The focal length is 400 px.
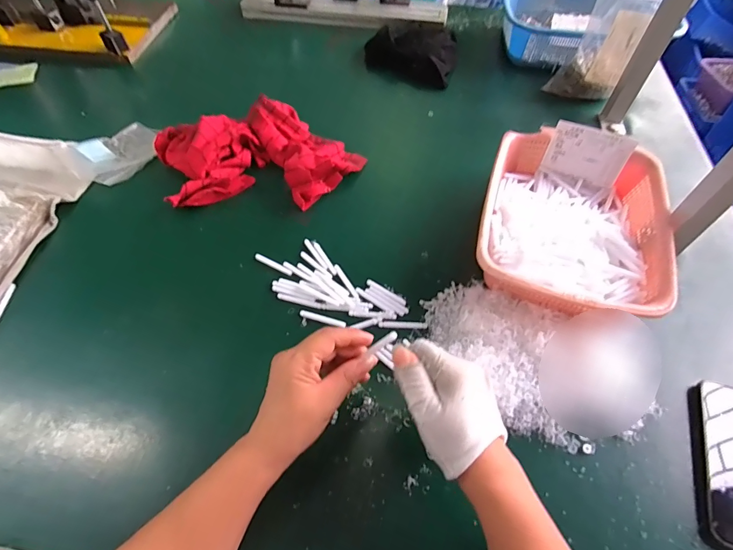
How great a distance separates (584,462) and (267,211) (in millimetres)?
510

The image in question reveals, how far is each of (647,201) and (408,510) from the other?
0.49m

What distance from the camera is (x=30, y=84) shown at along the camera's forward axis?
815 mm

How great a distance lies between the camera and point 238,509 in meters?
0.32

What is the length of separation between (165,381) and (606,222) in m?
0.59

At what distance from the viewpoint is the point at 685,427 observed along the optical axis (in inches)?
16.50

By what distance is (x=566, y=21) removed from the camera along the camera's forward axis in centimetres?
85.3

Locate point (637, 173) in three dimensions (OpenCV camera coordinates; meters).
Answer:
(0.380, -0.143, 0.558)

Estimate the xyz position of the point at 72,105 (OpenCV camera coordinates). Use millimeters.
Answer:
(-676, -389, 915)

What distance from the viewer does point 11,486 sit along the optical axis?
14.99 inches

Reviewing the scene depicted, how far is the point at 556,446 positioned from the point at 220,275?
0.44m

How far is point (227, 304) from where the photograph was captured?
1.636ft

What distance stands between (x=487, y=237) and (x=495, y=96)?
0.43 meters

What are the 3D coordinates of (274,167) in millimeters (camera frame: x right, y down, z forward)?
(-151, -177, 653)

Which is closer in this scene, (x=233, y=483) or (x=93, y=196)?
(x=233, y=483)

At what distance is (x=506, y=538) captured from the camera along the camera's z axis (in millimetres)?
300

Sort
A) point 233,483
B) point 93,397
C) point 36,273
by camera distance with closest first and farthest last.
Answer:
point 233,483 → point 93,397 → point 36,273

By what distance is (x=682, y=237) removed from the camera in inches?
19.37

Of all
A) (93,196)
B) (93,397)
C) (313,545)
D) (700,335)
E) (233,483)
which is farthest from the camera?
(93,196)

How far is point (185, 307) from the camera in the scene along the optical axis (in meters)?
0.49

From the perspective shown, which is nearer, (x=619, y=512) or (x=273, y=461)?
(x=273, y=461)

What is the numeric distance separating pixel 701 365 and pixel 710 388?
5.00 inches

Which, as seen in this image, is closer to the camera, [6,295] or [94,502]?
[94,502]
